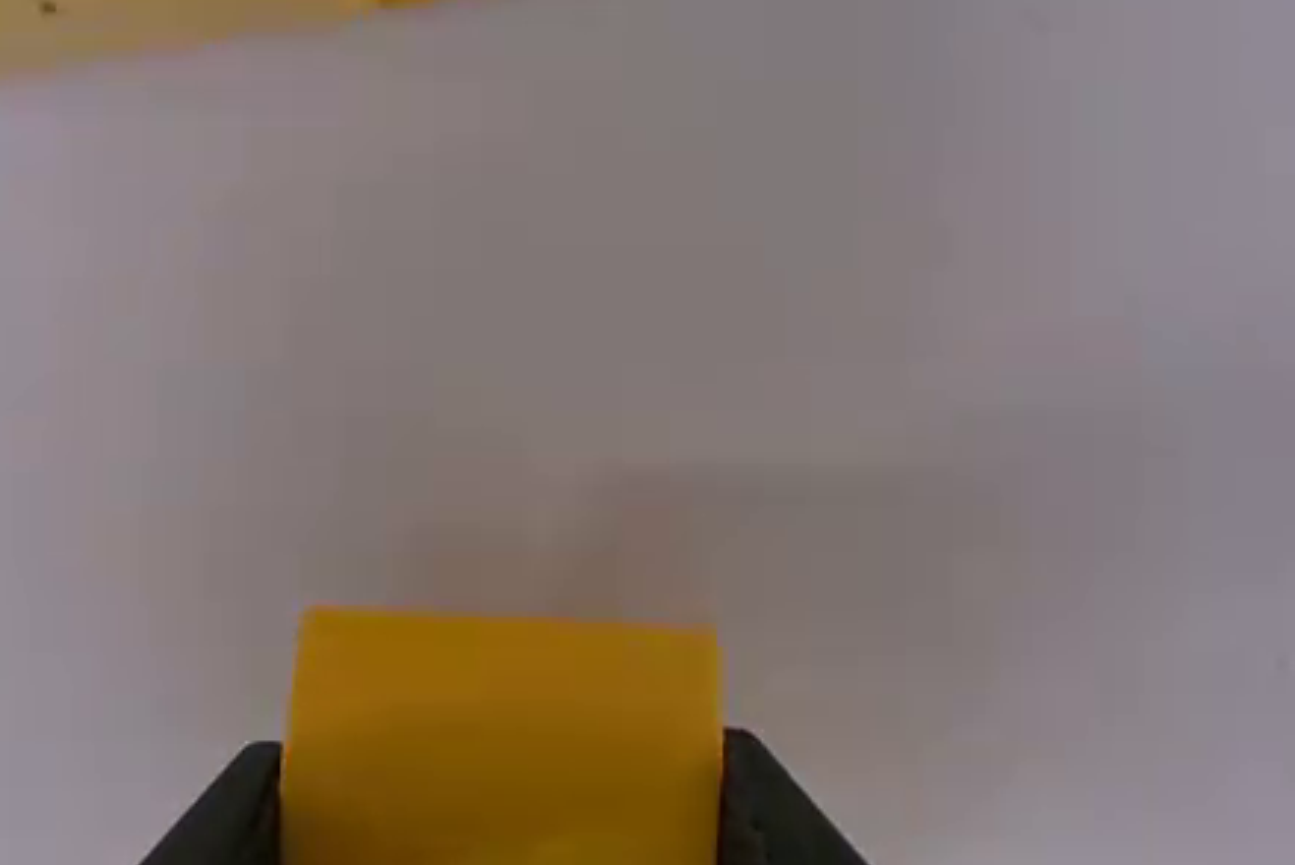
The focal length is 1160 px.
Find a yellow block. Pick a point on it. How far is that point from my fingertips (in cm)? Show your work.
Where the fingertips would meet: at (493, 801), depth ≈ 9.5 cm
Yellow block: at (502, 783), depth ≈ 8.1 cm
Forward = object depth - fingertip depth = 8.1 - 9.5 = -1.4 cm
Right of the fingertips ≈ 0.1 cm
Down from the fingertips ≈ -0.6 cm
Straight-line distance = √(forward² + right² + down²) = √((-1.4)² + 0.1² + (-0.6)²) = 1.5 cm
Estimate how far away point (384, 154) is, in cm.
9.5
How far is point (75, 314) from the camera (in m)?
0.104
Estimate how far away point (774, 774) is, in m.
0.083
